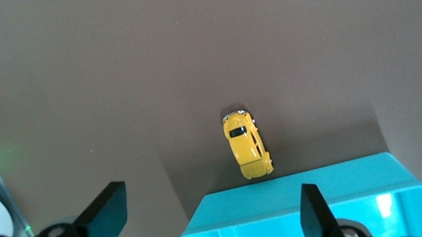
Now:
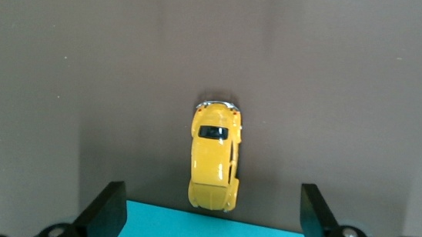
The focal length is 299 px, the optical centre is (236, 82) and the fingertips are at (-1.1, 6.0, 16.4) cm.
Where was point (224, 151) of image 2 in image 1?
[249, 140]
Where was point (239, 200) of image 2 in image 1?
[274, 163]
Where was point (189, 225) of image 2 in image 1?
[251, 192]
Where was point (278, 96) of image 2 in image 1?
[266, 93]
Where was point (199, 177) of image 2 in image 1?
[243, 160]
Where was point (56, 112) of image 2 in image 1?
[145, 160]
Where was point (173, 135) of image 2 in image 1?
[217, 143]
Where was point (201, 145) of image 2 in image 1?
[235, 142]
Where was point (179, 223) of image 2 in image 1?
[245, 193]
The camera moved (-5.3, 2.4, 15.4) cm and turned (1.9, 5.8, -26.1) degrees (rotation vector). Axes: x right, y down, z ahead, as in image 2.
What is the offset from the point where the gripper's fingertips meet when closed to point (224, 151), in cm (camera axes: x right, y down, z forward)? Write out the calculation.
In image 1: (249, 140)
Lens distortion: small
With the camera's turn undone = (249, 140) rotated by (-1.9, -5.8, 26.1) degrees = (190, 143)
Parallax in x = 190 − 224 = -34 px
Pixels from centre = 190 − 236 = -46 px
Depth = (focal length × move right − pixels from centre × move ahead) ÷ parallax = (299 × (-5.3) − (-46) × 15.4) ÷ (-34) = (-1584.7 − (-708.4)) ÷ (-34) = -876.3 ÷ (-34) = 25.8 cm
Right of the camera = (x − centre x) × depth ÷ focal length = (224 − 236) × 25.8 ÷ 299 = -1.0 cm
Down from the camera = (y − centre y) × depth ÷ focal length = (151 − 82) × 25.8 ÷ 299 = 6.0 cm
From the fingertips = (right, down, depth) − fingertips = (-1.0, 6.0, 25.8) − (-1.1, 6.0, 16.4) = (0.1, 0.0, 9.4) cm
Between the fingers? no
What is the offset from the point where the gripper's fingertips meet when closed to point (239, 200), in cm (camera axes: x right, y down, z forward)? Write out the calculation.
In image 1: (274, 163)
Lens distortion: small
With the camera's turn undone = (274, 163) rotated by (-1.9, -5.8, 26.1) degrees = (203, 175)
Parallax in x = 203 − 239 = -36 px
Pixels from centre = 203 − 236 = -33 px
Depth = (focal length × move right − pixels from centre × move ahead) ÷ parallax = (299 × (-5.3) − (-33) × 15.4) ÷ (-36) = (-1584.7 − (-508.2)) ÷ (-36) = -1076.5 ÷ (-36) = 29.9 cm
Right of the camera = (x − centre x) × depth ÷ focal length = (239 − 236) × 29.9 ÷ 299 = 0.3 cm
Down from the camera = (y − centre y) × depth ÷ focal length = (200 − 82) × 29.9 ÷ 299 = 11.8 cm
From the fingertips = (right, down, depth) − fingertips = (0.3, 11.8, 29.9) − (-1.1, 6.0, 16.4) = (1.4, 5.8, 13.5) cm
Between the fingers? no
